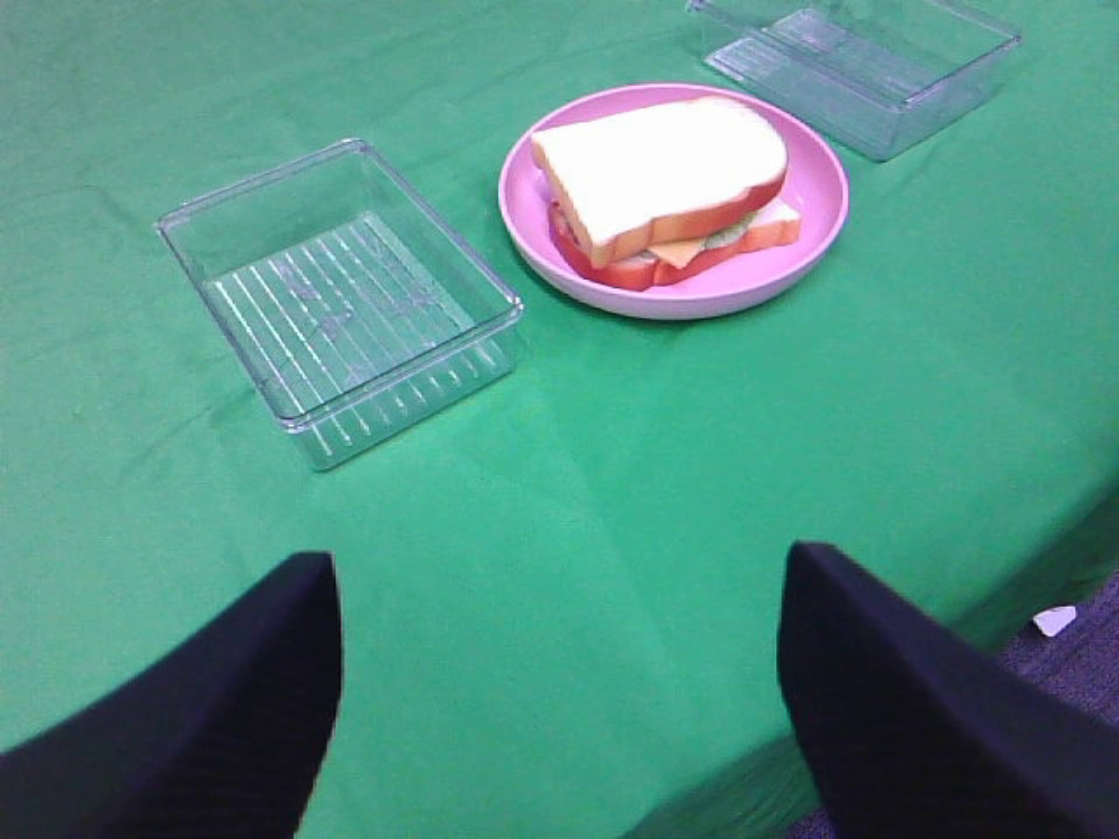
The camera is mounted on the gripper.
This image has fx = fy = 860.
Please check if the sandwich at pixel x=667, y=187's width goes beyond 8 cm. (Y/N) Y
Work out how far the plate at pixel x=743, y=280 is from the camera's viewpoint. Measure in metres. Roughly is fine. That's 0.50 m.
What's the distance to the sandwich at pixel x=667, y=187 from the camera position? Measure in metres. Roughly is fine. Looks like 0.49 m.
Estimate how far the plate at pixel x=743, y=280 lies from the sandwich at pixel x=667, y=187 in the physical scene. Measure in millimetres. It comes to 70 mm.
